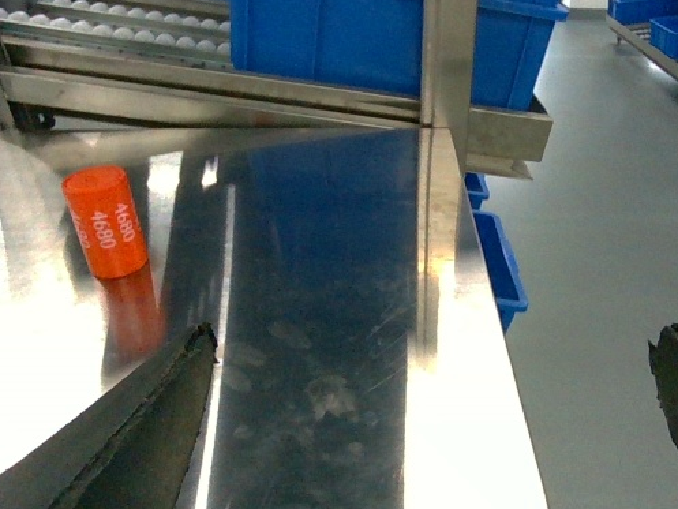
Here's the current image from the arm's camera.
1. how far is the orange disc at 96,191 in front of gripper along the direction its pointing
It's 11.3 in.
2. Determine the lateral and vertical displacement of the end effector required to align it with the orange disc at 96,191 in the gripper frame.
Shift 9.1 in to the left and 4.8 in down.
